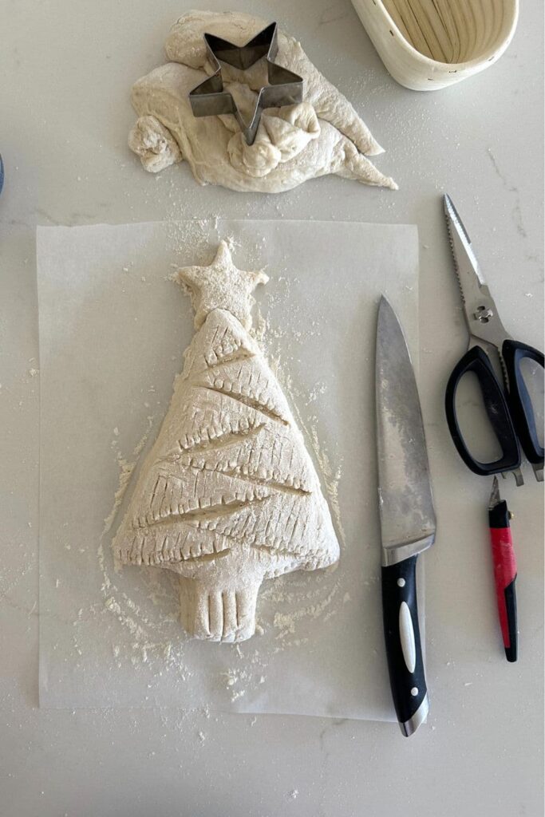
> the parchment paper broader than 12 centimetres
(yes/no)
Yes.
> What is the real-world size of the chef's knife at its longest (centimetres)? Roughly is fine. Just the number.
33
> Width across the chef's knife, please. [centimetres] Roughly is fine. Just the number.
4
